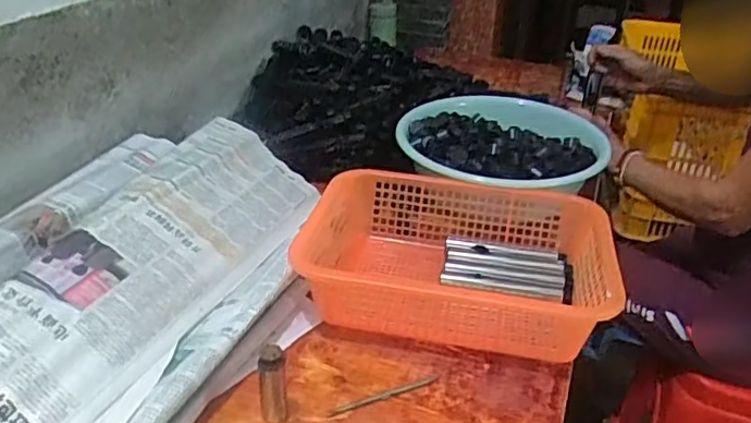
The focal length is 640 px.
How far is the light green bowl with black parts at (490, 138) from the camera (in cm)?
94.6
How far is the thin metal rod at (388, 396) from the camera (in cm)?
62.8
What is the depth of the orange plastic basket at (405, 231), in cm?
73.8
